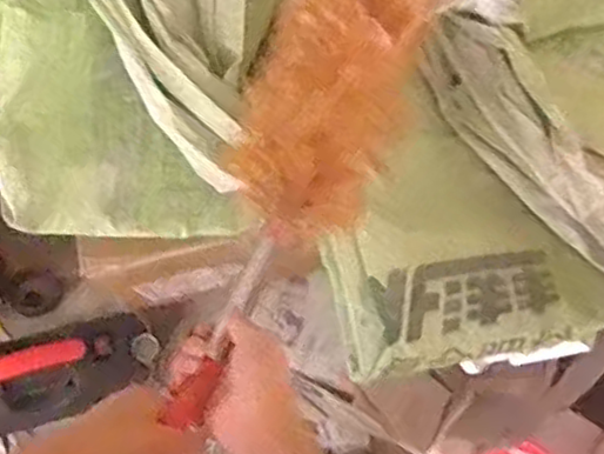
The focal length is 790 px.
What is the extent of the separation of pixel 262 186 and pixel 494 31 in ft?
1.319

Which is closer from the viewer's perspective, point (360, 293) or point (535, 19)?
point (360, 293)

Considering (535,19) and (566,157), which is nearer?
(566,157)

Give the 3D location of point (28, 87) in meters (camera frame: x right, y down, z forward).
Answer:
(-0.322, -0.165, 0.906)

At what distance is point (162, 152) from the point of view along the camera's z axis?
38.84 inches

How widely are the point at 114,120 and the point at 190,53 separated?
17.6 cm

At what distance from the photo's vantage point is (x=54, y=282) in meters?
1.398

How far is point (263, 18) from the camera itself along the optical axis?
94.3 centimetres

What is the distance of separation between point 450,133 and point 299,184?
0.456 meters

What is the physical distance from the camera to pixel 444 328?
2.977ft

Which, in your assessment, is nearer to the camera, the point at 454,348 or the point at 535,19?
the point at 454,348

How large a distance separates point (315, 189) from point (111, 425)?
24.4 cm

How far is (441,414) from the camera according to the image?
123.3cm

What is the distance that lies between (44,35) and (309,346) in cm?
58.5

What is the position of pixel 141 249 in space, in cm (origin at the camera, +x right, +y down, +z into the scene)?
(-22.7, 3.2, 110.0)

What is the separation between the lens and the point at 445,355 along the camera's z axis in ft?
3.026

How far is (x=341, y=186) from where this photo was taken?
2.055 feet

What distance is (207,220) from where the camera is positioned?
1031 millimetres

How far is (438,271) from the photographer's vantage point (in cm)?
92.4

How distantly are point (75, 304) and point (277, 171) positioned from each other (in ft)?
2.900

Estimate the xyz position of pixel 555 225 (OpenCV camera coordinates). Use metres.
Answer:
(0.287, 0.000, 0.999)
